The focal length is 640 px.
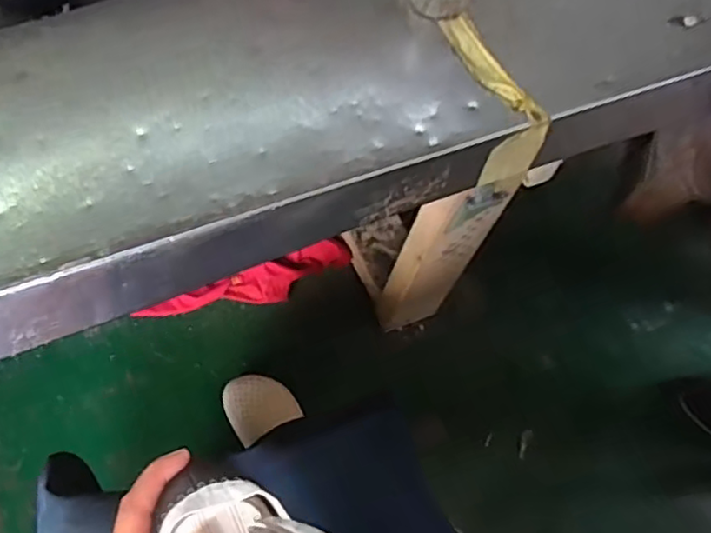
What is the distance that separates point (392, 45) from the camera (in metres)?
0.53

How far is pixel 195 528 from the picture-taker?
0.31 metres

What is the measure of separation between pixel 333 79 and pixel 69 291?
0.24m

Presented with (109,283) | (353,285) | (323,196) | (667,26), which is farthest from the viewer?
(353,285)

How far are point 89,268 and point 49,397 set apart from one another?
2.482 ft

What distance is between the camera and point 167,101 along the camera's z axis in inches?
18.40

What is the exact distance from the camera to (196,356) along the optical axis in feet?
3.62

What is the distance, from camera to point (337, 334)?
3.839ft

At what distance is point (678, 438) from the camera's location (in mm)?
1179

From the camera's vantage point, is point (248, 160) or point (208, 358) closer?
point (248, 160)

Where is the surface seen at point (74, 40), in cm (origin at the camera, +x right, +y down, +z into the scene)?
(-21.4, -17.0, 48.2)

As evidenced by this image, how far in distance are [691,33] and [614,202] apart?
748 millimetres

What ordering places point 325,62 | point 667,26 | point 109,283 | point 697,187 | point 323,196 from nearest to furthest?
1. point 109,283
2. point 323,196
3. point 325,62
4. point 667,26
5. point 697,187

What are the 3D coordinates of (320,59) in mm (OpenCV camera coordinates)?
(-31, -148, 503)

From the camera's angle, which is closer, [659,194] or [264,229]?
[264,229]

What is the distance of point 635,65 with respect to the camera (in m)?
0.54

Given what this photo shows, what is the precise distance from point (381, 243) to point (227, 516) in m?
0.87

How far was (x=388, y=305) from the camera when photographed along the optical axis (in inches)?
42.73

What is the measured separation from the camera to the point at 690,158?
4.452 ft

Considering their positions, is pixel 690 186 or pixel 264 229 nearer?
pixel 264 229

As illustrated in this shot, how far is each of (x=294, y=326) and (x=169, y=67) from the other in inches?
28.59

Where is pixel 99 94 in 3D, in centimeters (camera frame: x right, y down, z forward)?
(-18.7, -12.5, 46.2)

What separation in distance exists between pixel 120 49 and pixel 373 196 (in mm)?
217
